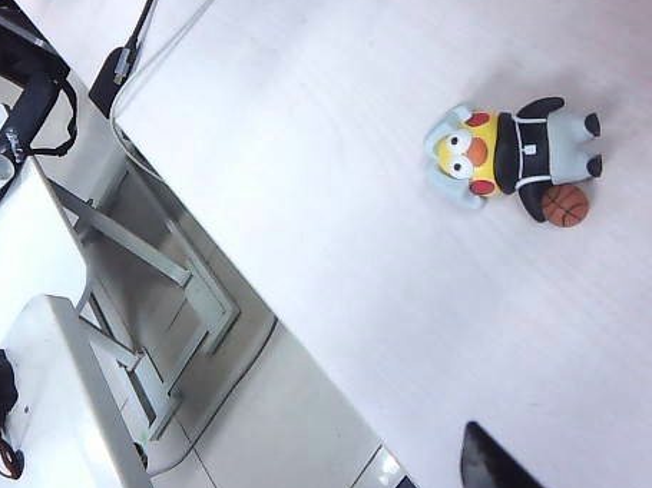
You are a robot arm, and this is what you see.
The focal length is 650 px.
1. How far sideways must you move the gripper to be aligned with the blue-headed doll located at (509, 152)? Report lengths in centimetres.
right by 9.2
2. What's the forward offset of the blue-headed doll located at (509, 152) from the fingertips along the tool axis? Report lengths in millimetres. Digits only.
148
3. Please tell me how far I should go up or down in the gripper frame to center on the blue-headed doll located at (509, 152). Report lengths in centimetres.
down by 3.2
